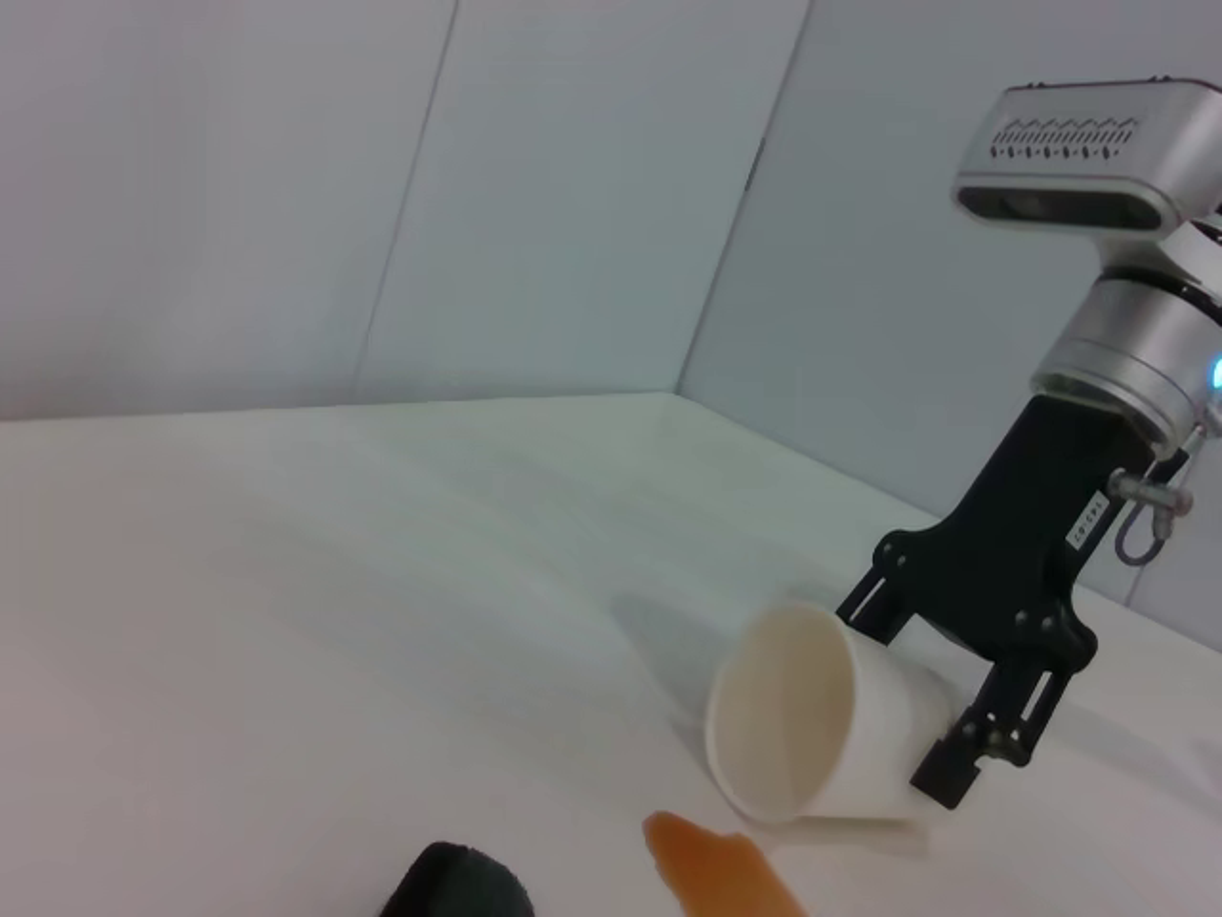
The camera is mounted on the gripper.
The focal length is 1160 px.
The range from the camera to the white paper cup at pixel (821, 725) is 15.8 inches.
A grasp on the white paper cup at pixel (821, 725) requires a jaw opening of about 3.2 inches.
